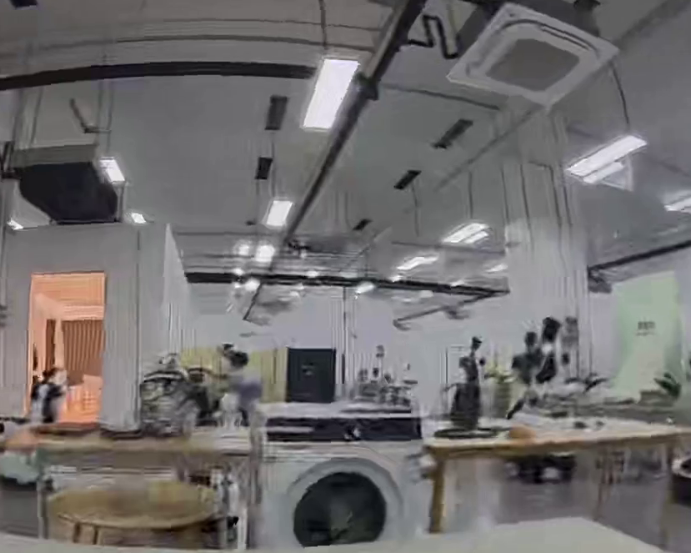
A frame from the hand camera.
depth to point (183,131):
7.97 m
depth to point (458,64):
3.61 m
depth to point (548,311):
6.92 m
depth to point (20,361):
5.36 m
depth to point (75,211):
5.70 m
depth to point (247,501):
1.60 m
